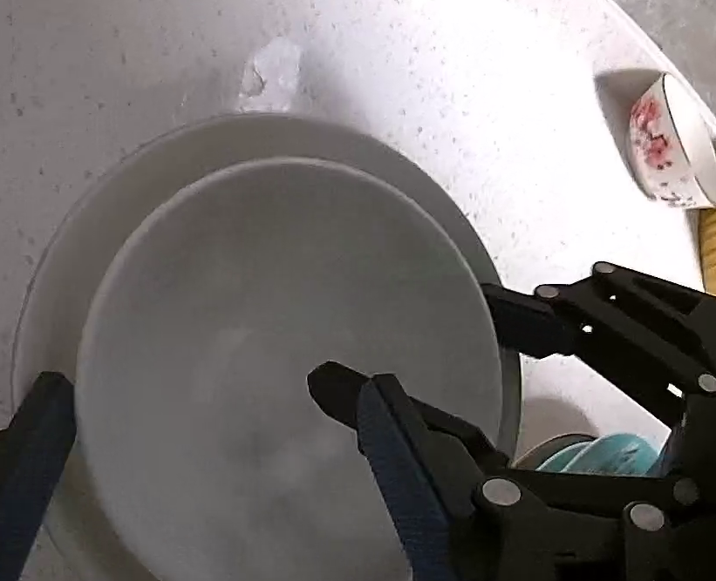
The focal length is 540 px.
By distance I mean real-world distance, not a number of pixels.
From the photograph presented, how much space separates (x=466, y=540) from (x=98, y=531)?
3.39 inches

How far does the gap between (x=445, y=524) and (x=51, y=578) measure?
18.4 centimetres

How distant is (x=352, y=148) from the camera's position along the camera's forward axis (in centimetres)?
16.4

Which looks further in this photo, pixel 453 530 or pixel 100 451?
pixel 100 451

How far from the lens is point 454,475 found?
8.5cm

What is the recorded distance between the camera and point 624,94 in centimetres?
47.8

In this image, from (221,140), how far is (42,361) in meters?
0.076

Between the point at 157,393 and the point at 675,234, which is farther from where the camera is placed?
the point at 675,234

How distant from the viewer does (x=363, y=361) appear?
161 millimetres

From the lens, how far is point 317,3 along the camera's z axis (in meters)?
0.294

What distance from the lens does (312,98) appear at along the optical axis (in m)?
0.272

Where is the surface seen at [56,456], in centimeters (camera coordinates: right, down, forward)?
(-5.6, 3.4, 8.9)

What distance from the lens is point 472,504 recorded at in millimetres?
79

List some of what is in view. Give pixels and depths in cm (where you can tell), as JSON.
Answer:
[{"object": "small floral bowl", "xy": [669, 151], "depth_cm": 42.0}, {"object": "larger white plate", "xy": [76, 246], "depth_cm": 11.7}, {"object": "teal dish", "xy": [590, 456]}, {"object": "white bowl", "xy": [276, 351], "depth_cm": 14.8}]

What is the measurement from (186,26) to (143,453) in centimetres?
23.1

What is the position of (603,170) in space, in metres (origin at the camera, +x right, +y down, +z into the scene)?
(0.210, -0.092, 0.409)

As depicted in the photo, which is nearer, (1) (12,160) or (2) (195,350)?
(2) (195,350)

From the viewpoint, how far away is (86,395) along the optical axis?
0.104m
